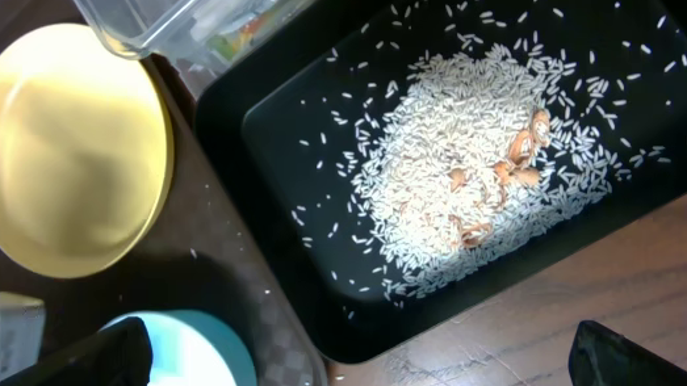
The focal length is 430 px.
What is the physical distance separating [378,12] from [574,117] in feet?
0.433

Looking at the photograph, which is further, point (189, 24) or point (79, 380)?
point (189, 24)

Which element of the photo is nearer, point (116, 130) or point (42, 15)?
point (116, 130)

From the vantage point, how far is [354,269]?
0.274m

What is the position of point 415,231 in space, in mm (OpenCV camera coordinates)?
(44, 24, 260)

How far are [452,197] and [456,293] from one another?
5.7cm

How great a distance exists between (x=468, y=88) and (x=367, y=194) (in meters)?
0.088

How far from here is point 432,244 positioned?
10.12 inches

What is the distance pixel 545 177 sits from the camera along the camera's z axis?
0.240 m

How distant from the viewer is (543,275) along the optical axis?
0.802 feet

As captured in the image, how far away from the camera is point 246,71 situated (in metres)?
0.261

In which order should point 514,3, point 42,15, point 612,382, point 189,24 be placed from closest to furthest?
point 612,382 < point 189,24 < point 514,3 < point 42,15

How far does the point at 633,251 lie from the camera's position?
0.231 metres

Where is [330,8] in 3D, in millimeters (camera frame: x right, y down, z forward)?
(-7, -106, 247)

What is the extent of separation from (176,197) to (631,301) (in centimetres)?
29.8

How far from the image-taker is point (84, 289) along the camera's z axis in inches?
13.16

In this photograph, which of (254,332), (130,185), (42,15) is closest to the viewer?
(254,332)

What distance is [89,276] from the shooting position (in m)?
0.333

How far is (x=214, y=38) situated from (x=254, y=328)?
0.188 meters

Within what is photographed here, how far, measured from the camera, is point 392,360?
27.0 centimetres

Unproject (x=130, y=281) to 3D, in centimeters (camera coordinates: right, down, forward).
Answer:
(-16.0, 6.7, 32.2)

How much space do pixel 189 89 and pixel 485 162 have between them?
0.205 metres
